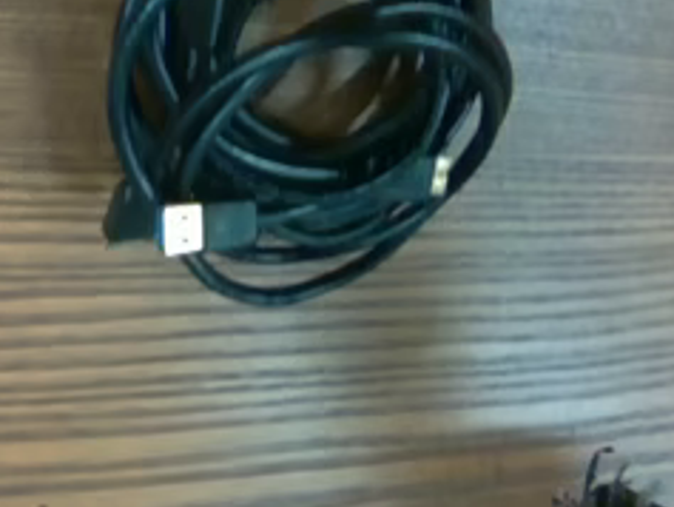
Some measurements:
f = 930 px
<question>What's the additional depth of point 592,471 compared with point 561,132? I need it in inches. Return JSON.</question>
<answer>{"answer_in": 3.8}</answer>
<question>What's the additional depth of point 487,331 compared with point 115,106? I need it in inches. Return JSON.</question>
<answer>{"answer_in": 5.7}</answer>
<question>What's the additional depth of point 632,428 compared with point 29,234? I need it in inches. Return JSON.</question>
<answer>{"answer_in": 6.7}</answer>
